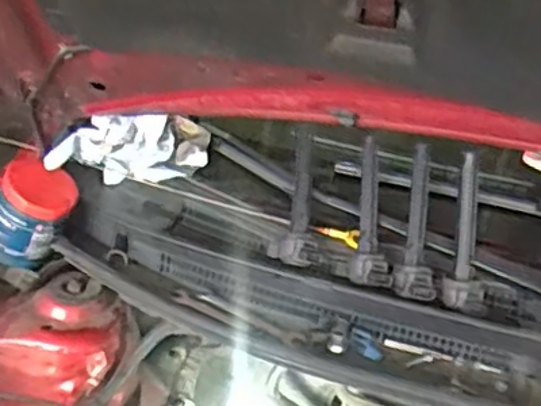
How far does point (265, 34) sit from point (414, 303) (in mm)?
345

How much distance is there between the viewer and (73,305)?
1.007m

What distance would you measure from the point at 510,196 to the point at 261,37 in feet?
1.314

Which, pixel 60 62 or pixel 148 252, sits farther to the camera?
pixel 148 252

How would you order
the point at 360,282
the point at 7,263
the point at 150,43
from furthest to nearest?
the point at 7,263 > the point at 360,282 > the point at 150,43

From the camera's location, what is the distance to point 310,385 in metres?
1.140

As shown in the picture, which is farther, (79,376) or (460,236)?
(79,376)

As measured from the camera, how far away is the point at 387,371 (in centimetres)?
84.5

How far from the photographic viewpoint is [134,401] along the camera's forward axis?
1048 millimetres

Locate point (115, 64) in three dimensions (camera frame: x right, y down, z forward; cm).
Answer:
(-17.2, -15.4, 83.7)

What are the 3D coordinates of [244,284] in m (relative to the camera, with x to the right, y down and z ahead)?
(-0.032, 0.098, 0.906)

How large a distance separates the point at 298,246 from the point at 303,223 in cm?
3.1

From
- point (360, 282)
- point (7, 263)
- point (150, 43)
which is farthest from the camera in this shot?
point (7, 263)

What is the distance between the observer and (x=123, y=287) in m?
0.927

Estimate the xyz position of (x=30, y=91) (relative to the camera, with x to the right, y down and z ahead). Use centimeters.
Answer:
(-28.2, -13.1, 88.3)

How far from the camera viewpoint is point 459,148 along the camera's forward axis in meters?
0.924

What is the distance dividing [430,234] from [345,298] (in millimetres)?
128

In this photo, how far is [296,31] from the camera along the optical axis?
0.712 meters

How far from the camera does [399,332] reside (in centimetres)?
85.8

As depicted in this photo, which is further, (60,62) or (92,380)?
(92,380)

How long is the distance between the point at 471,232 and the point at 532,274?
0.276ft

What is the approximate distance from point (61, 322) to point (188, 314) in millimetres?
187

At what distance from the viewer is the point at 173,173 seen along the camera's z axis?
3.392ft
